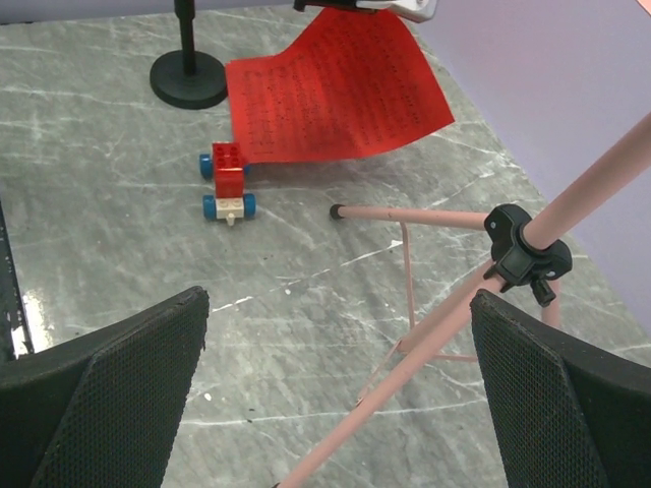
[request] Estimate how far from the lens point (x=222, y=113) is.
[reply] Looks like 25.1 in.
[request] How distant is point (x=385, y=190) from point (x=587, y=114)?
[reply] Somewhere around 12.0 in.
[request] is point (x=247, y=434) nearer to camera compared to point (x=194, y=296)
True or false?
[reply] false
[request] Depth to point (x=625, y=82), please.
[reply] I'd estimate 21.2 in.
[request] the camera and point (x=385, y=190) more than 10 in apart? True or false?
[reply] true
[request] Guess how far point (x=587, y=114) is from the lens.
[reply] That's 23.4 in.
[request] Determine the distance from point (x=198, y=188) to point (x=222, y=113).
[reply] Best guess: 5.3 in.
